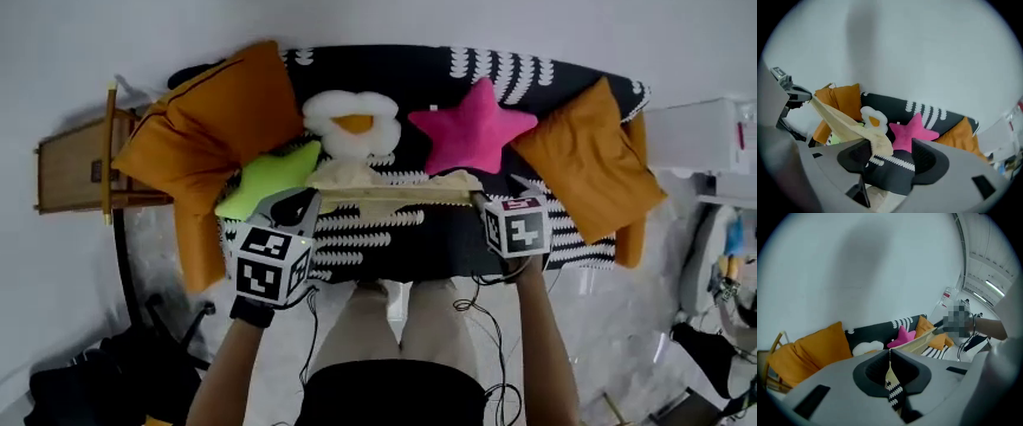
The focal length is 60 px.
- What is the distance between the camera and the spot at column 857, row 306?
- Around 396mm.
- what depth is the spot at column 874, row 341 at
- Around 509mm.
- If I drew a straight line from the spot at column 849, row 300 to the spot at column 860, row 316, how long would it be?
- Around 146mm.
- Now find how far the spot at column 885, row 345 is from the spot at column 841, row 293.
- Around 572mm.
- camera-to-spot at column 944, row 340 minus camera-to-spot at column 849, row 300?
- Around 383mm.
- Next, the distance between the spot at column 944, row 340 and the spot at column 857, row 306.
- Around 1145mm.
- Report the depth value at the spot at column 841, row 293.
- Around 295mm.
